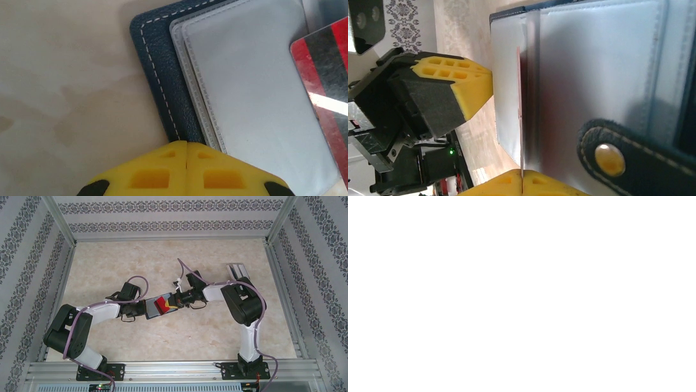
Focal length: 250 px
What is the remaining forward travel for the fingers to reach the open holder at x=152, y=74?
0.3 inches.
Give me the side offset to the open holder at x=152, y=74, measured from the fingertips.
0.5 inches left.
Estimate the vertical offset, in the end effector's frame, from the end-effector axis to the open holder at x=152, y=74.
1.2 inches up.
